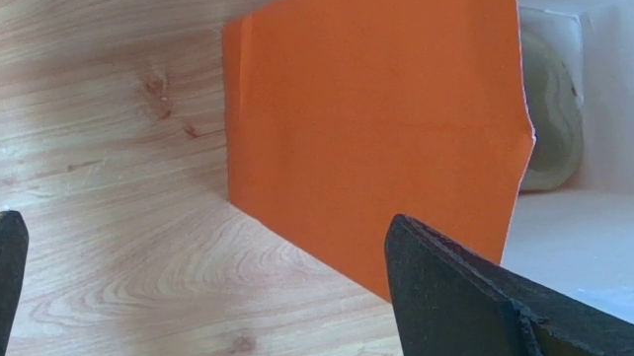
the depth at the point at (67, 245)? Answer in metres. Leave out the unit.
0.371
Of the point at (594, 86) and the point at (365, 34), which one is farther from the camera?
point at (594, 86)
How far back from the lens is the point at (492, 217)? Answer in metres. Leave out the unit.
0.161
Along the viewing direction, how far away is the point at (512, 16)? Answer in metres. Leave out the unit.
0.152
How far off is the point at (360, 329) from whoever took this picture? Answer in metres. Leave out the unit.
0.449
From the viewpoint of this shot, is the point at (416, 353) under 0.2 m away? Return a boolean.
True
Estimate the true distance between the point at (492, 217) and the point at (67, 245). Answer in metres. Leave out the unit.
0.286
